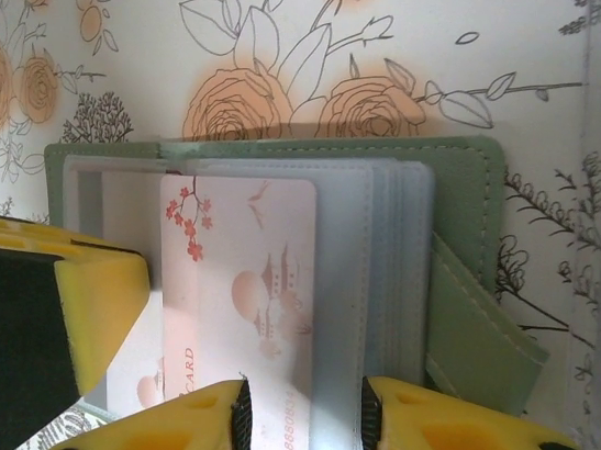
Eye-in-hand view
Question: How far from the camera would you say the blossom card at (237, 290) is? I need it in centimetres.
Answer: 10.8

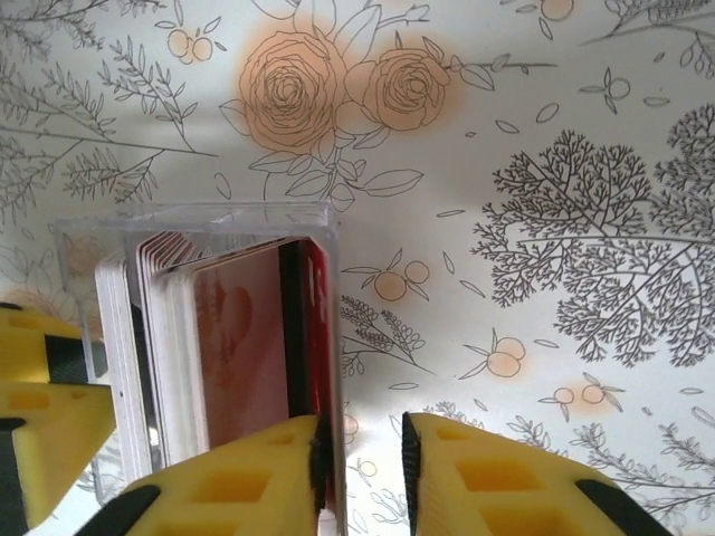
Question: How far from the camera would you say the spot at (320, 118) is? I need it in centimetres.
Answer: 15.3

